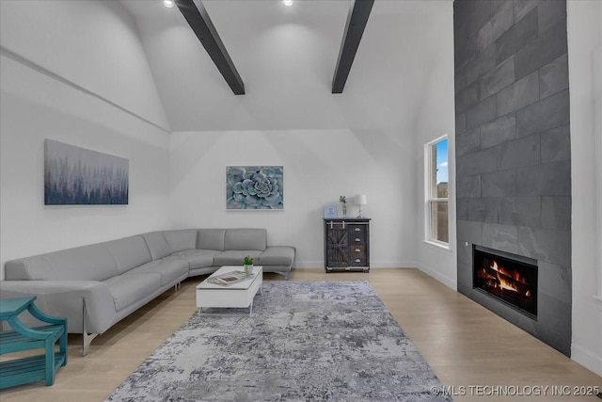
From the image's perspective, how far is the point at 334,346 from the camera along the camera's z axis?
2.69 metres

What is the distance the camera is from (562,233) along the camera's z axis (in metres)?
2.55

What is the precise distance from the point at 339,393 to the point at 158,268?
2.95m

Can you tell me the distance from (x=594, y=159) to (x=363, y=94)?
12.4 feet

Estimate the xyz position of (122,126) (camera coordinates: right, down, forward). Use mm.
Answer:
(-2754, -1148, 4570)

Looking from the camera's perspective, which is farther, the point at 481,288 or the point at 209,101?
the point at 209,101

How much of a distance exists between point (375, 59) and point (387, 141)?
166cm

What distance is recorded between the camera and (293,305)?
12.4ft

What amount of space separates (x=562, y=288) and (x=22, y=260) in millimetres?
4891

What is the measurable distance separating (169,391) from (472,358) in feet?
7.97

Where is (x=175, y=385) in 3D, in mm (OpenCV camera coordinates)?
(-915, 1343, 2154)

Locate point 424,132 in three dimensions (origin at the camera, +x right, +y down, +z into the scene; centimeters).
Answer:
(230, -127, 549)

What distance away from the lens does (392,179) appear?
6.04 m

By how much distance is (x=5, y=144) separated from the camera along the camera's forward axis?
279 cm

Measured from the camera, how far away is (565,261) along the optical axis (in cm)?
253

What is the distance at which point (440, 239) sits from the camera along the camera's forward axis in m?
5.20

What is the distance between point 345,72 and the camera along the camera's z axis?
182 inches

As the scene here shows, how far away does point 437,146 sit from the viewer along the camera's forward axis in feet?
17.1

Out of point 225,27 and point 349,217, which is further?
point 349,217

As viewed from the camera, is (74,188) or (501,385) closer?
(501,385)

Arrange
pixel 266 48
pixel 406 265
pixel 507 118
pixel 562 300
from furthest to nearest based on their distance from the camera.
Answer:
pixel 406 265, pixel 266 48, pixel 507 118, pixel 562 300

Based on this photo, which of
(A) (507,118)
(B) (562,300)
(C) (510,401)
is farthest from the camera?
(A) (507,118)

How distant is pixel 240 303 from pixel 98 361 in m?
1.35
